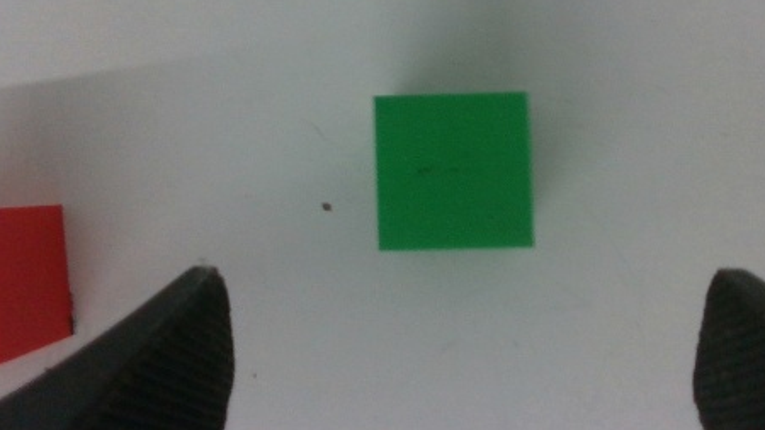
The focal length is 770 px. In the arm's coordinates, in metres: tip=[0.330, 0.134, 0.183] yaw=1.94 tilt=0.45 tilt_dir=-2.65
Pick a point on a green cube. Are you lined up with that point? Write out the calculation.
Green cube: at (454, 172)
Going straight down, the gripper lands at: (466, 254)
Offset right in the picture ≈ -0.004 m
Offset up in the picture ≈ 0.028 m
Picture right, in the arm's axes = (cos(yaw), sin(yaw)) = (cos(1.94), sin(1.94)) = (-0.361, 0.933)
Picture up, in the arm's axes = (-sin(yaw), cos(yaw)) = (-0.933, -0.361)
Move = offset right × picture right + offset up × picture up = -0.004 × (-0.361, 0.933) + 0.028 × (-0.933, -0.361) = (-0.025, -0.014) m
Target = tip + move = (0.330, 0.134) + (-0.025, -0.014) = (0.305, 0.120) m
Length of the move = √((-0.025)² + (-0.014)²) = 0.029 m
Lined up (within 0.02 m)? 0.029 ≥ 0.02, so no
